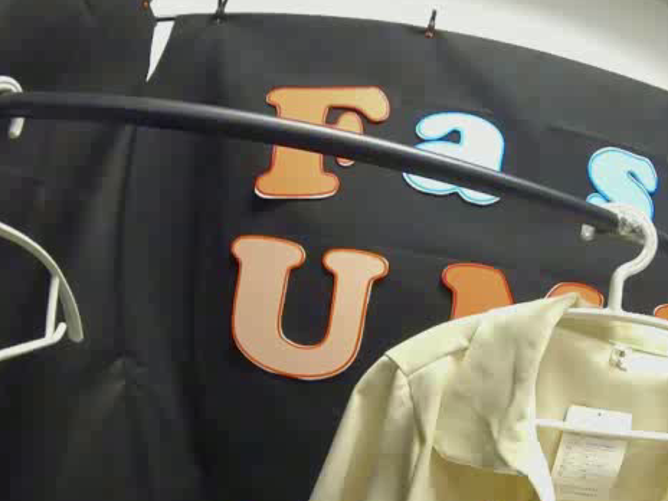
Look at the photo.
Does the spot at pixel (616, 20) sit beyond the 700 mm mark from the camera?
Yes.
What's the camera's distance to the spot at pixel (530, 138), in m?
Its depth is about 1.042 m.
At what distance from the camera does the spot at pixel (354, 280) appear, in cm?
I'd estimate 98.7 cm.
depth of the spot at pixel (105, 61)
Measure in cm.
It's 85.7 cm away.
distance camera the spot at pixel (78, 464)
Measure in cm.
It's roughly 79.9 cm from the lens.
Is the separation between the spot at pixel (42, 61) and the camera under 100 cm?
Yes.
